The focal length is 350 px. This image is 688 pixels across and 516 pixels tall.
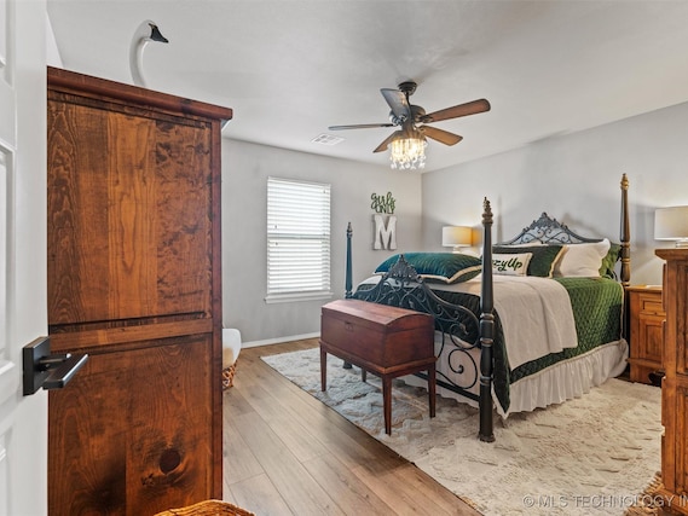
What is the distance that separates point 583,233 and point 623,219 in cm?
50

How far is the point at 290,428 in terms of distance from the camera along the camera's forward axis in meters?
2.34

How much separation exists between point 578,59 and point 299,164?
3.24 m

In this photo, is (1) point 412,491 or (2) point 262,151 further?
(2) point 262,151

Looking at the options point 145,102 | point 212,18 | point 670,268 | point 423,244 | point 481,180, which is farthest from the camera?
point 423,244

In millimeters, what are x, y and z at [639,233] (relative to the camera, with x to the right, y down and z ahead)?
(2962, -242, 3393)

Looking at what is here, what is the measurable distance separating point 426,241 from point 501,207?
145 centimetres

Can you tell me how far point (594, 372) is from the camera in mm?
2916

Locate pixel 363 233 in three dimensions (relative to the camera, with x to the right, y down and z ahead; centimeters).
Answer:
(31, -37, 530)

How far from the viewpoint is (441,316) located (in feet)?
8.21

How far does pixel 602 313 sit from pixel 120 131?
3650 mm

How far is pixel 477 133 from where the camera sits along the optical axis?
3944mm

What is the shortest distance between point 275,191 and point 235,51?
2283 mm

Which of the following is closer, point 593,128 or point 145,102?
point 145,102

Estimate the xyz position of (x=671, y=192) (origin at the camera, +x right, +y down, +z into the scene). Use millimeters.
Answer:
(3090, -615, 3177)

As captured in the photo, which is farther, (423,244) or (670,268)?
(423,244)

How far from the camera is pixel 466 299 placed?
239 centimetres

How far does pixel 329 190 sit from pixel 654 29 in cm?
362

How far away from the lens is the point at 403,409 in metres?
2.55

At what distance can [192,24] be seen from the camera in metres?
2.04

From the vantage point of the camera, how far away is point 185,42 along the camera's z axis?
7.35ft

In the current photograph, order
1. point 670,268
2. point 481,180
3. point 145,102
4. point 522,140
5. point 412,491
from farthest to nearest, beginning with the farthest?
point 481,180 → point 522,140 → point 412,491 → point 670,268 → point 145,102

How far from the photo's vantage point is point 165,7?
190 cm
